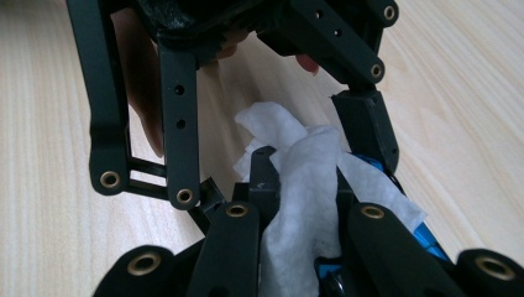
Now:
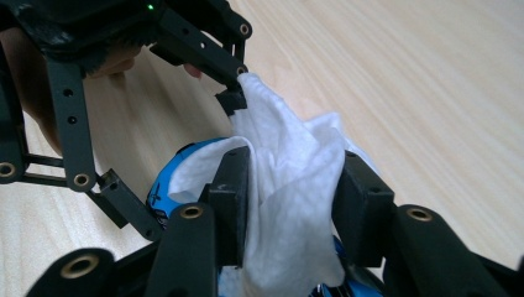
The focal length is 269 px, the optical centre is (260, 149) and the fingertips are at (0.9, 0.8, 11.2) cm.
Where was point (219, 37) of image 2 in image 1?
[351, 23]
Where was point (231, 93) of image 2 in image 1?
[358, 97]
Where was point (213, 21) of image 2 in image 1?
[349, 0]
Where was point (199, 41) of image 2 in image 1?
[333, 27]
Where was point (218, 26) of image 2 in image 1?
[351, 7]
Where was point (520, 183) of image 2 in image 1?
out of view
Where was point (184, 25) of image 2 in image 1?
[319, 5]
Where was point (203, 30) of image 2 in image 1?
[336, 12]
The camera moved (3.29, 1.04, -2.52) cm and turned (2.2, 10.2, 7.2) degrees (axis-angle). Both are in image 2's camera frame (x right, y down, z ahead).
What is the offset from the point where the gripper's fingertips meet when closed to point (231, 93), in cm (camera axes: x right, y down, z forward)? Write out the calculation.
Match in image 1: (358, 97)
Lens distortion: small
Without the rotation = (358, 97) rotated by (-2.2, -10.2, -7.2) degrees = (300, 101)
Disparity in x = 300 − 231 = 69 px
Pixels from centre = 300 − 260 = 40 px
Depth = (focal length × move right − pixels from centre × move ahead) / disparity = (269 × 3.29 − 40 × (-2.52)) / 69 = (885.01 − (-100.8)) / 69 = 985.81 / 69 = 14.3 cm
Right of the camera = (x − centre x) × depth / focal length = (231 − 260) × 14.3 / 269 = -1.5 cm
Down from the camera = (y − centre y) × depth / focal length = (93 − 149) × 14.3 / 269 = -3.0 cm
Offset = (right, down, depth) − fingertips = (-1.5, -3.0, 14.3) − (0.9, 0.8, 11.2) = (-2.4, -3.8, 3.1) cm
Would closing now pinch that exact spot? no
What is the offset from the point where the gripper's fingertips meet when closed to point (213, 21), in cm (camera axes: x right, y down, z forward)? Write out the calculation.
Match in image 1: (349, 0)
Lens distortion: small
Without the rotation = (349, 0) rotated by (-2.2, -10.2, -7.2) degrees = (280, 12)
Disparity in x = 280 − 213 = 67 px
Pixels from centre = 280 − 260 = 20 px
Depth = (focal length × move right − pixels from centre × move ahead) / disparity = (269 × 3.29 − 20 × (-2.52)) / 67 = (885.01 − (-50.4)) / 67 = 935.41 / 67 = 14.0 cm
Right of the camera = (x − centre x) × depth / focal length = (213 − 260) × 14.0 / 269 = -2.4 cm
Down from the camera = (y − centre y) × depth / focal length = (21 − 149) × 14.0 / 269 = -6.7 cm
Offset = (right, down, depth) − fingertips = (-2.4, -6.7, 14.0) − (0.9, 0.8, 11.2) = (-3.3, -7.5, 2.8) cm
Would closing now pinch that exact spot? no
